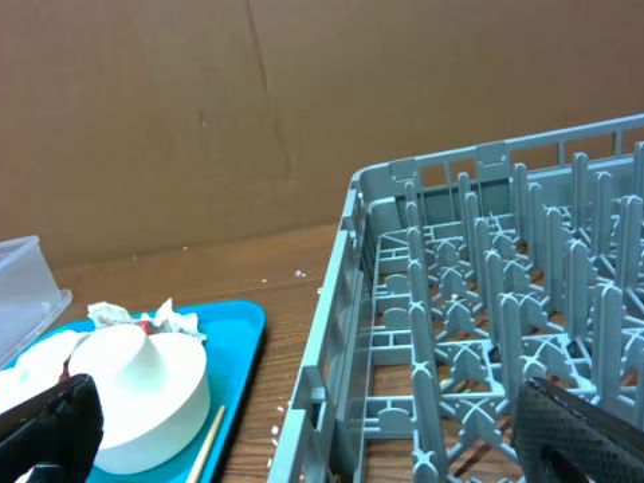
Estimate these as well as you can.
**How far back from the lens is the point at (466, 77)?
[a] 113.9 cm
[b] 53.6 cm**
b

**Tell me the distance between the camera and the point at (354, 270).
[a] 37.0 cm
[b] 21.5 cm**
a

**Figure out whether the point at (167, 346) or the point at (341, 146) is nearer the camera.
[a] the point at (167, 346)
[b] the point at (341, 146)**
a

